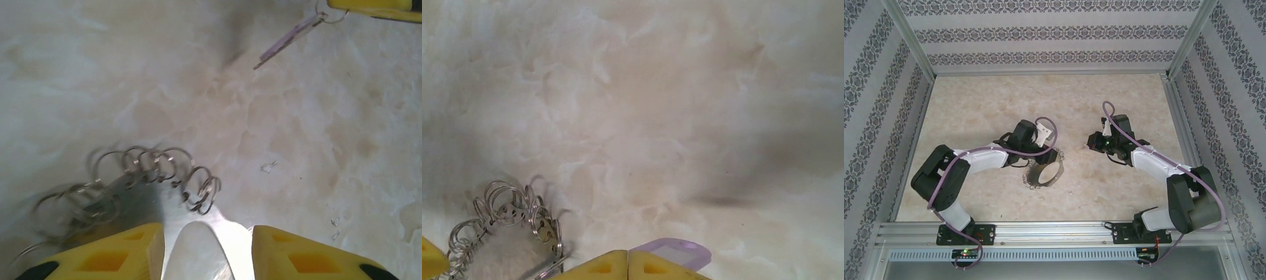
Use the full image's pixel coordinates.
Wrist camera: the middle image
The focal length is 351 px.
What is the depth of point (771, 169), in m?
0.149
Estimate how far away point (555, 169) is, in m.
0.224
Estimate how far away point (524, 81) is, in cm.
25.0
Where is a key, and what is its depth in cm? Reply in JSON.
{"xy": [678, 250], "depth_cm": 17.0}
